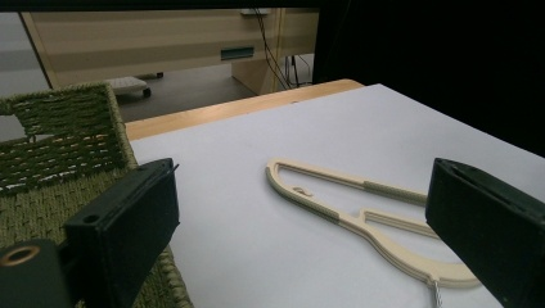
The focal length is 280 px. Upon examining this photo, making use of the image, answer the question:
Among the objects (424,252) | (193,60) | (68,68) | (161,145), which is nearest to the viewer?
(424,252)

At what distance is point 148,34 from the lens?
1297mm

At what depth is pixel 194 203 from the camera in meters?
0.34

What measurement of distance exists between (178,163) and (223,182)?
0.256 feet

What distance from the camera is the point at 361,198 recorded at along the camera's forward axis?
37.4 cm

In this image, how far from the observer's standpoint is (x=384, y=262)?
29.6 centimetres

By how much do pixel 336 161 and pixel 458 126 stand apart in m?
0.32

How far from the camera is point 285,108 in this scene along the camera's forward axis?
0.57m

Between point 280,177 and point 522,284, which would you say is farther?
point 280,177

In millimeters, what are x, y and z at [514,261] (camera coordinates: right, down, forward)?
(56, 25, 64)

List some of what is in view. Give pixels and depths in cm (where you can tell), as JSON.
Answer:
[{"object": "basket", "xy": [58, 140], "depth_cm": 32.1}, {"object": "hanger", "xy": [350, 221]}]

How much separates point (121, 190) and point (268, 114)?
0.48 m

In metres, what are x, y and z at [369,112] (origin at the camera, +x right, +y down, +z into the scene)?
(0.203, -0.088, 0.584)

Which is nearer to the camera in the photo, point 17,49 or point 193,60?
point 17,49

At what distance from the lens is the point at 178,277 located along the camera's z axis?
146 millimetres

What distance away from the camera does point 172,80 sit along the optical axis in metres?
2.08

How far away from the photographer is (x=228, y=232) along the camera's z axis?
12.25 inches

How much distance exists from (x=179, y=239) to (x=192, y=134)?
211 millimetres
